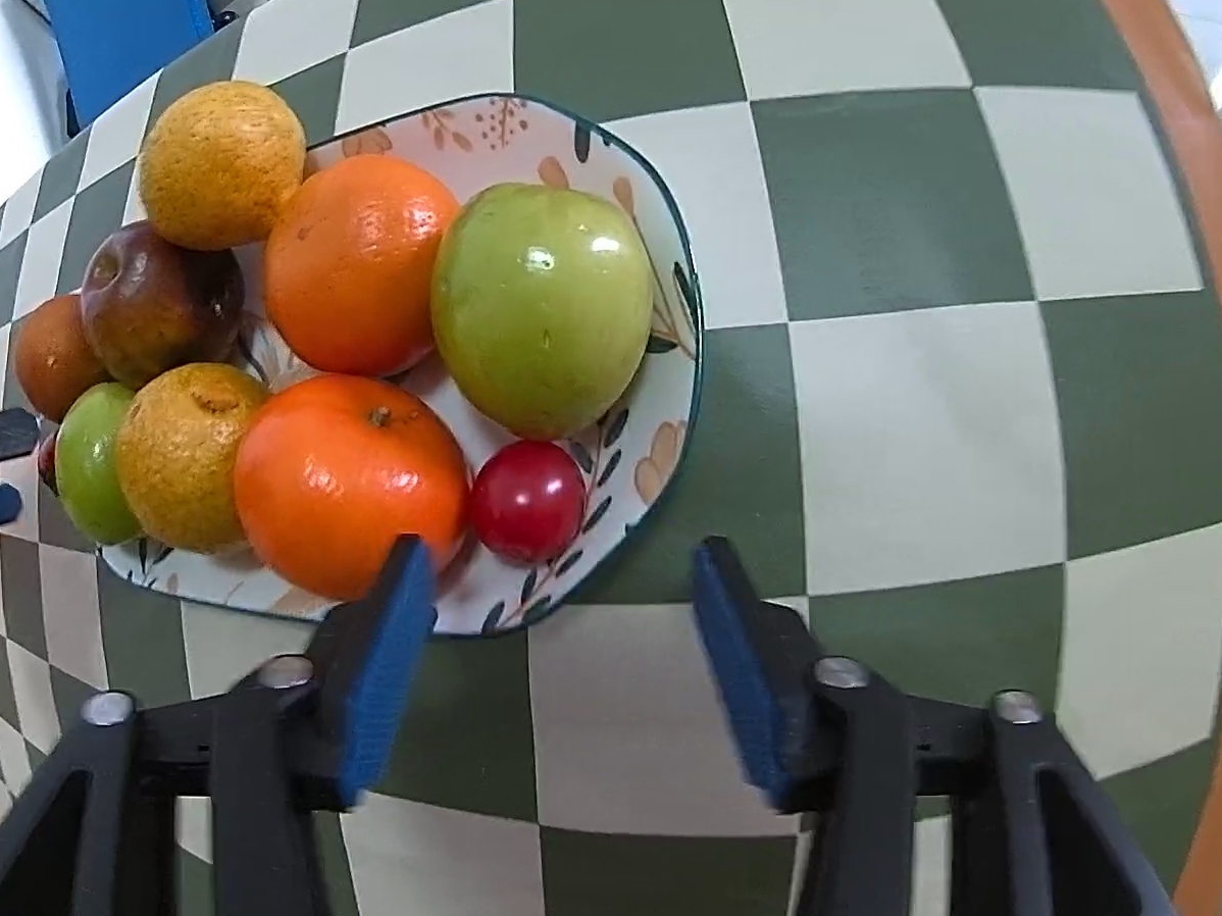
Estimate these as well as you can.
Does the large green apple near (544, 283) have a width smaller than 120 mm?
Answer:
Yes.
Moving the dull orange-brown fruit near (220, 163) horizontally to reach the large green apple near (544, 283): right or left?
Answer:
Right.
